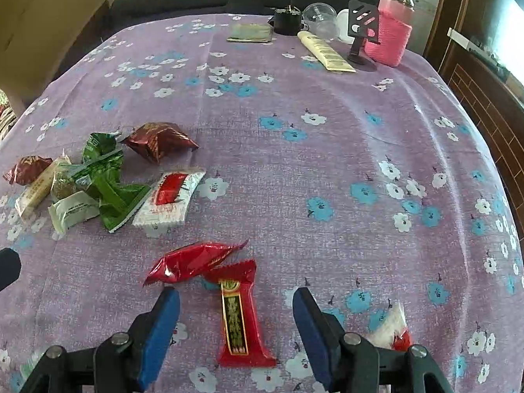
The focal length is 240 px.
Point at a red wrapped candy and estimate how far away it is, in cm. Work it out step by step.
Location: (195, 262)
Endpoints: (189, 244), (199, 275)
Size in the image = √((199 - 189)² + (275 - 244)²) = 33 px
Physical size ≈ 1.9 cm
Depth = focal length · physical size / size in the image = 240 · 1.9 / 33 = 13.8 cm
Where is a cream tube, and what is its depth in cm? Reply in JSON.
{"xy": [325, 51], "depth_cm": 29.4}
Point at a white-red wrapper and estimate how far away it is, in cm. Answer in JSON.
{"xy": [393, 328], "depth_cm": 13.0}
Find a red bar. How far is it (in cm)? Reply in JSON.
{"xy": [239, 320], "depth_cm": 13.2}
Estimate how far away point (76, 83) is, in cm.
32.0
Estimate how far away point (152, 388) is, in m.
0.127
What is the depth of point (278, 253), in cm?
16.8
